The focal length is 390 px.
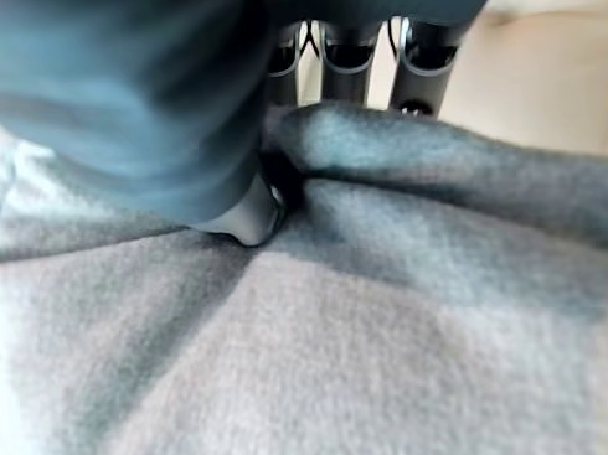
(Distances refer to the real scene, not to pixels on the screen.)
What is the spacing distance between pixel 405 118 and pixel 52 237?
0.292 feet

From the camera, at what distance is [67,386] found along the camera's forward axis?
77 mm

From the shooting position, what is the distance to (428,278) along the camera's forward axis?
0.292 feet

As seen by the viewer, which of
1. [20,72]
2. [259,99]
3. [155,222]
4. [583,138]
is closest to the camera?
[20,72]

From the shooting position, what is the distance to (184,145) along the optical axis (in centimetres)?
6.1

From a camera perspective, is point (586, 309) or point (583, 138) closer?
point (586, 309)

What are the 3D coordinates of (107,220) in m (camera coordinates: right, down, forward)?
(-0.048, -0.002, 0.092)

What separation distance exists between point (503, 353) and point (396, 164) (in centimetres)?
4.4

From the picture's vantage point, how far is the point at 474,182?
9.1 centimetres

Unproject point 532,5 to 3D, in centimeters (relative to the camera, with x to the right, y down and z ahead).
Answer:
(26.8, -26.3, 49.8)

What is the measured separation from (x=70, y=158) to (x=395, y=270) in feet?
0.228

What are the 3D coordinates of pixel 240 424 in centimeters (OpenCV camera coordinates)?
(-1.3, 3.9, 7.7)

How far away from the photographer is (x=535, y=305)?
8.1 centimetres

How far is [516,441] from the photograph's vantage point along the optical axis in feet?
0.238

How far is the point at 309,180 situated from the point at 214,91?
0.160ft

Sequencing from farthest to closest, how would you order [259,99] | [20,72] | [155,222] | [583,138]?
[583,138] > [155,222] > [259,99] > [20,72]

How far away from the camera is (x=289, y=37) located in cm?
9.9

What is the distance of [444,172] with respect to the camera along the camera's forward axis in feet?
0.299

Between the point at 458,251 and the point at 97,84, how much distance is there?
7.4 cm

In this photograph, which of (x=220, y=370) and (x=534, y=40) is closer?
(x=220, y=370)

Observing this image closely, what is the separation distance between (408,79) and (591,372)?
0.288ft

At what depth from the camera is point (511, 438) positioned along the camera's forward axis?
7.3 centimetres

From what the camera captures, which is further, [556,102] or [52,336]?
[556,102]
